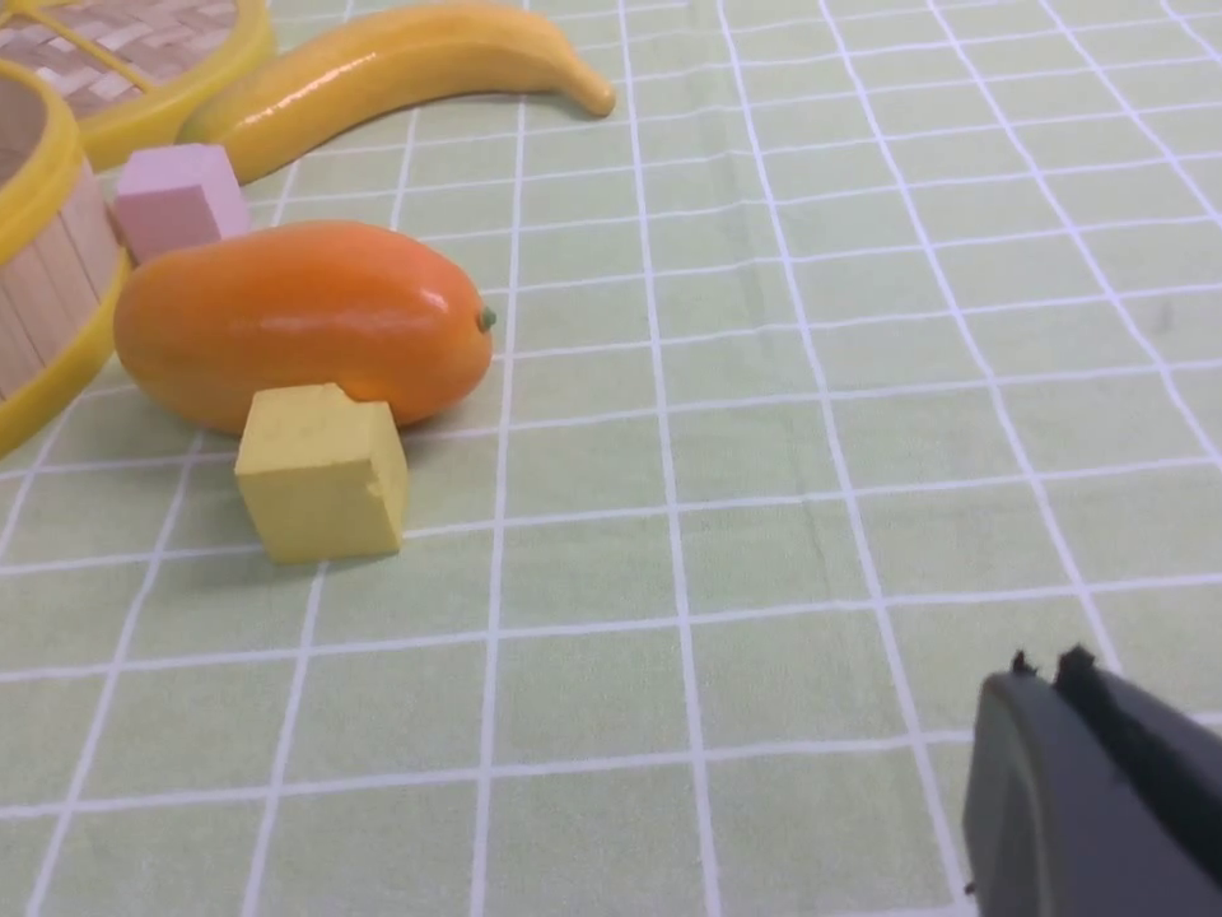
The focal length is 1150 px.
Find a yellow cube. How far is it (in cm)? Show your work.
Pixel: (321, 473)
Opposite edges: (312, 386), (330, 559)
Size in the image = sqrt((330 - 312)^2 + (559 - 386)^2) = 174 px
Actual size ≈ 4.5 cm
Distance from the camera = focal length * actual size / size in the image = 1150 * 4.5 / 174 = 29.7 cm
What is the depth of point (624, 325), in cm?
37.0
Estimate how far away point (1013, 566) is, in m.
0.277
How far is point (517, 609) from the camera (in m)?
0.285
